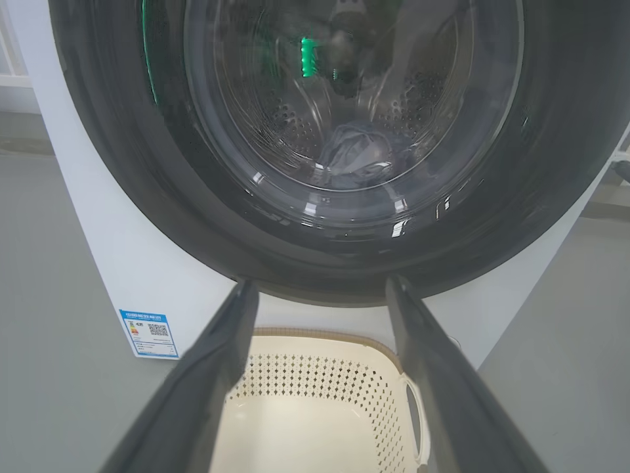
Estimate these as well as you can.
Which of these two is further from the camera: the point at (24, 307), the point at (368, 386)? point at (24, 307)
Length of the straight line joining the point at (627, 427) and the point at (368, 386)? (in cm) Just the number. 45.5
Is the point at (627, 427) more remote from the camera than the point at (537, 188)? Yes
